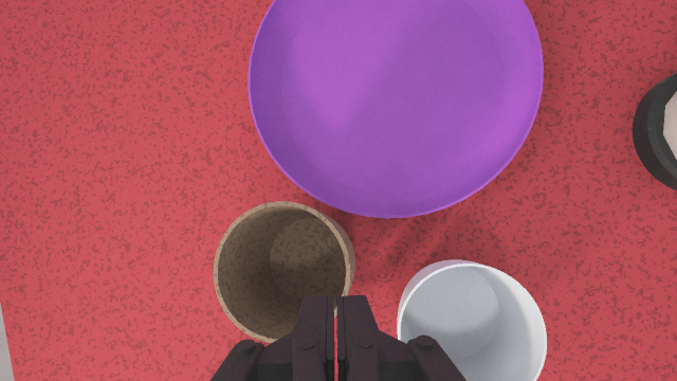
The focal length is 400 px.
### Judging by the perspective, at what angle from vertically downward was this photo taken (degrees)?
9

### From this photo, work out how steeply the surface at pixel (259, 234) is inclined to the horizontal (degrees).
86

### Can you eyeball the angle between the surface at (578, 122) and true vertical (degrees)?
90

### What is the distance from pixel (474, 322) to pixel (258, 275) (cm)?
15.3

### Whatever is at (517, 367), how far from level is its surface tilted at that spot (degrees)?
89

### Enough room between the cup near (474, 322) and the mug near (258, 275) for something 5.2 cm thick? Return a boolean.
false

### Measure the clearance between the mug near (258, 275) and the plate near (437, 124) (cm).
0.7

